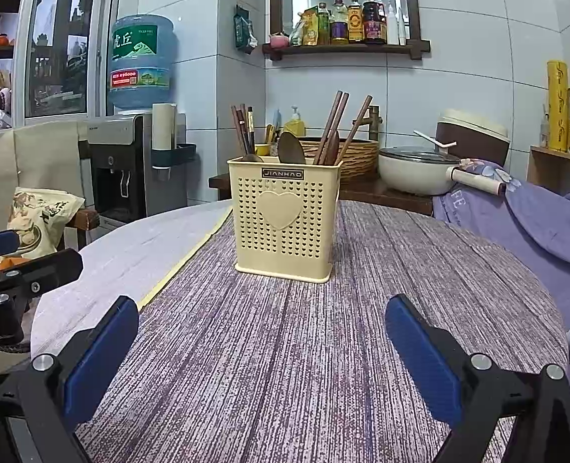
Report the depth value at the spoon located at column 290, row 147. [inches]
I'd say 16.2 in.

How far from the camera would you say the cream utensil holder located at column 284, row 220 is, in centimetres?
Its depth is about 38.8 cm.

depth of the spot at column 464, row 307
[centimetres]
I'd say 33.2 cm.

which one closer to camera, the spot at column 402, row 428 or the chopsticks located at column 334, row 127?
Going with the spot at column 402, row 428.

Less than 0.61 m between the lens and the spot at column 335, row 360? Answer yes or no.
yes

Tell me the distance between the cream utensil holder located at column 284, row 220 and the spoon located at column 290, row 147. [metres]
I'd say 0.104 m.

